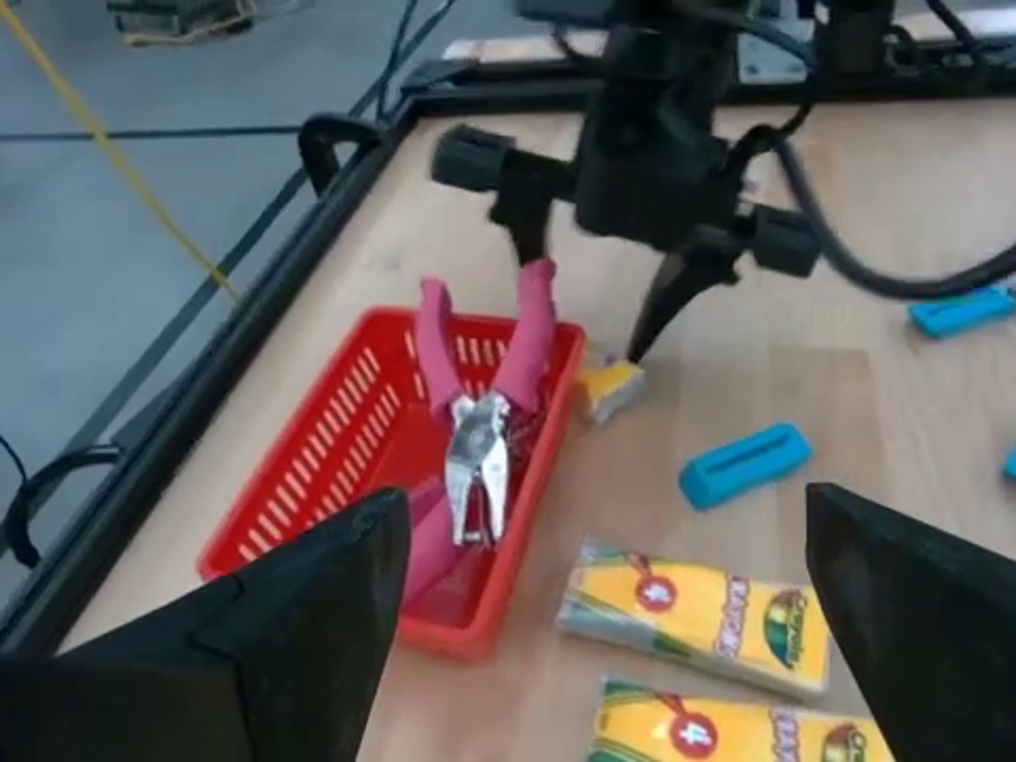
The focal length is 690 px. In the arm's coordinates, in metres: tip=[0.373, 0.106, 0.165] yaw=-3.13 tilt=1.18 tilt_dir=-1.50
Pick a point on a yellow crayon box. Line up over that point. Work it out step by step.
Yellow crayon box: pixel (657, 727)
Spot straight below the gripper: below the image
Error right in the image ≈ 0.007 m
Error up in the image ≈ 0.019 m
Image right, in the arm's axes = (cos(yaw), sin(yaw)) = (cos(-3.13), sin(-3.13)) = (-1.000, -0.012)
Image up, in the arm's axes = (-sin(yaw), cos(yaw)) = (0.012, -1.000)
Move = error right * image right + error up * image up = 0.007 * (-1.000, -0.012) + 0.019 * (0.012, -1.000) = (-0.007, -0.019) m
New position = tip + move = (0.373, 0.106) + (-0.007, -0.019) = (0.366, 0.087) m
Distance to move = sqrt((-0.007)^2 + (-0.019)^2) = 0.02025 m
Lined up to begin with (within 0.02 m)? 0.02025 >= 0.02, so no
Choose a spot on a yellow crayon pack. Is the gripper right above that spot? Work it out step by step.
Yellow crayon pack: pixel (676, 610)
Spot straight below the gripper: below the image
Error right in the image ≈ 0.019 m
Error up in the image ≈ 0.060 m
Image right, in the arm's axes = (cos(yaw), sin(yaw)) = (cos(-3.13), sin(-3.13)) = (-1.000, -0.012)
Image up, in the arm's axes = (-sin(yaw), cos(yaw)) = (0.012, -1.000)
Move = error right * image right + error up * image up = 0.019 * (-1.000, -0.012) + 0.060 * (0.012, -1.000) = (-0.018, -0.060) m
New position = tip + move = (0.373, 0.106) + (-0.018, -0.060) = (0.355, 0.046) m
Distance to move = sqrt((-0.018)^2 + (-0.060)^2) = 0.063 m
Lined up (within 0.02 m)? 0.063 >= 0.02, so no
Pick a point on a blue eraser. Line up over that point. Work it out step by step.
Blue eraser: pixel (767, 456)
Spot straight below the gripper: below the image
Error right in the image ≈ 0.069 m
Error up in the image ≈ 0.133 m
Image right, in the arm's axes = (cos(yaw), sin(yaw)) = (cos(-3.13), sin(-3.13)) = (-1.000, -0.012)
Image up, in the arm's axes = (-sin(yaw), cos(yaw)) = (0.012, -1.000)
Move = error right * image right + error up * image up = 0.069 * (-1.000, -0.012) + 0.133 * (0.012, -1.000) = (-0.067, -0.134) m
New position = tip + move = (0.373, 0.106) + (-0.067, -0.134) = (0.306, -0.028) m
Distance to move = sqrt((-0.067)^2 + (-0.134)^2) = 0.150 m
Lined up to begin with (within 0.02 m)? 0.150 >= 0.02, so no
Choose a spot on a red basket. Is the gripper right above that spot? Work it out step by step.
Red basket: pixel (360, 443)
Spot straight below the gripper: below the image
Error right in the image ≈ -0.115 m
Error up in the image ≈ 0.154 m
Image right, in the arm's axes = (cos(yaw), sin(yaw)) = (cos(-3.13), sin(-3.13)) = (-1.000, -0.012)
Image up, in the arm's axes = (-sin(yaw), cos(yaw)) = (0.012, -1.000)
Move = error right * image right + error up * image up = -0.115 * (-1.000, -0.012) + 0.154 * (0.012, -1.000) = (0.117, -0.153) m
New position = tip + move = (0.373, 0.106) + (0.117, -0.153) = (0.490, -0.047) m
Distance to move = sqrt(0.117^2 + (-0.153)^2) = 0.193 m
Lined up (within 0.02 m)? 0.193 >= 0.02, so no
